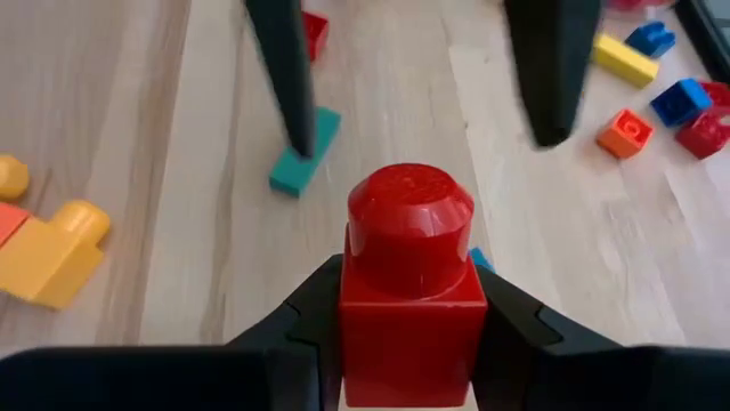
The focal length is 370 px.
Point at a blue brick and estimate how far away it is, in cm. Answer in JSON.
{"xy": [682, 102], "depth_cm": 34.3}
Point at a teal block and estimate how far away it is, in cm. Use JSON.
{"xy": [290, 177], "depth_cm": 25.7}
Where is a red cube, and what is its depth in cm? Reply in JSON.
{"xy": [412, 295], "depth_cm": 7.5}
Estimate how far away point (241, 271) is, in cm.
23.9
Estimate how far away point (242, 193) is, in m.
0.260
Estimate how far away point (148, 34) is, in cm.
29.9
